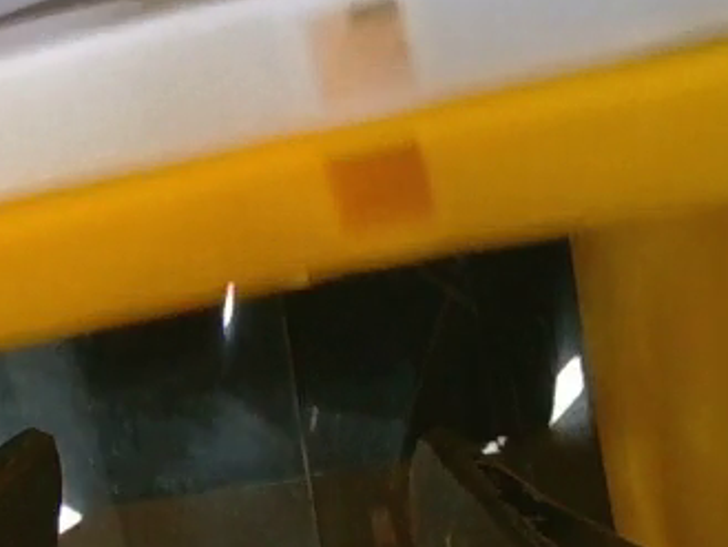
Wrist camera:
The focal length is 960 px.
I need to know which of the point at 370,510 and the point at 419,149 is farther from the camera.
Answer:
The point at 370,510.
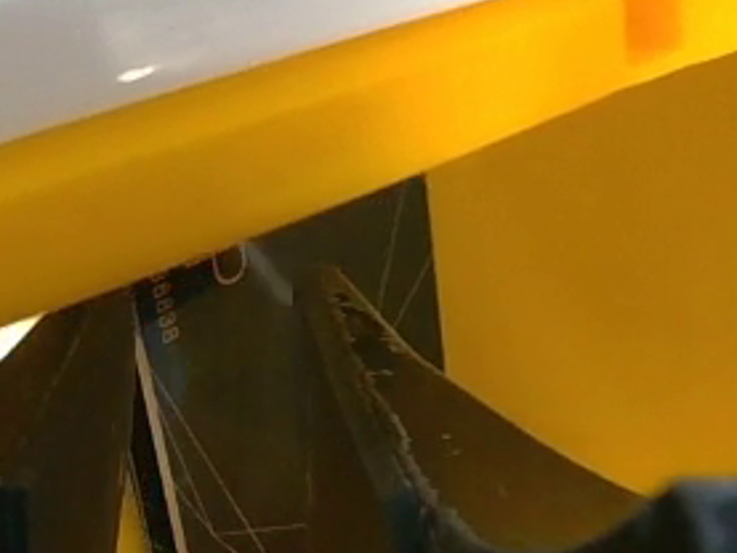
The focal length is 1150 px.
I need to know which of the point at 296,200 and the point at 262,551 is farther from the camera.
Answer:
The point at 262,551.
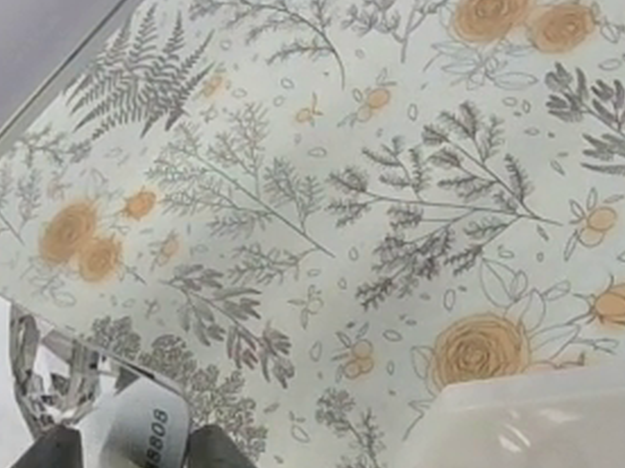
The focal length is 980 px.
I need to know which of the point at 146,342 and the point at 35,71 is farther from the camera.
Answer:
The point at 35,71.
